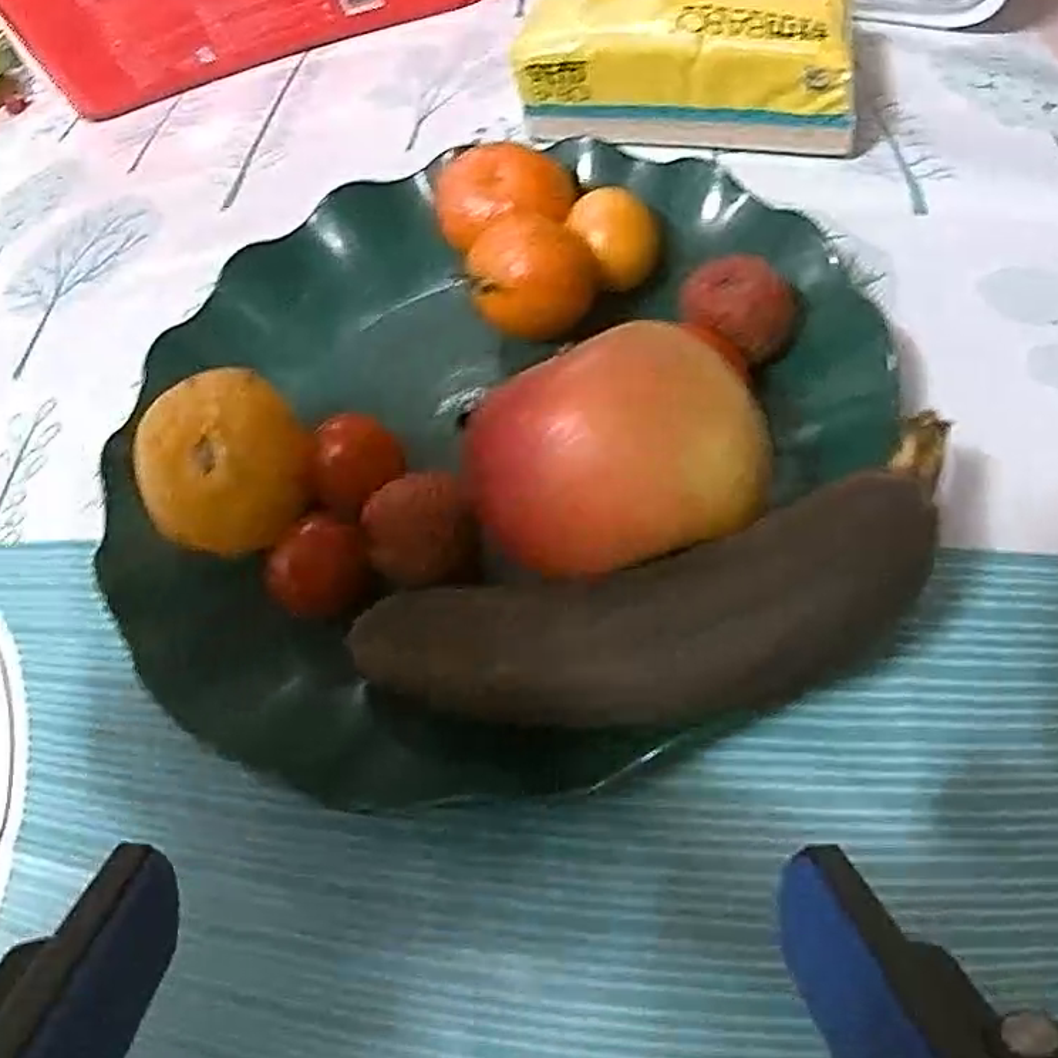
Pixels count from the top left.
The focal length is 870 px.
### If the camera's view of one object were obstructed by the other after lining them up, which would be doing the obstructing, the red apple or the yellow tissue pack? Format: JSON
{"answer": "the red apple"}

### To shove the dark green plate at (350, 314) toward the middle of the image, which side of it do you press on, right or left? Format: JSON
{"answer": "left"}

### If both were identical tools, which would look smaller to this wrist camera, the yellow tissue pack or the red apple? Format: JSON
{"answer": "the yellow tissue pack"}

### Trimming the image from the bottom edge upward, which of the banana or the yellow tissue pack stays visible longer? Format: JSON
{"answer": "the yellow tissue pack"}

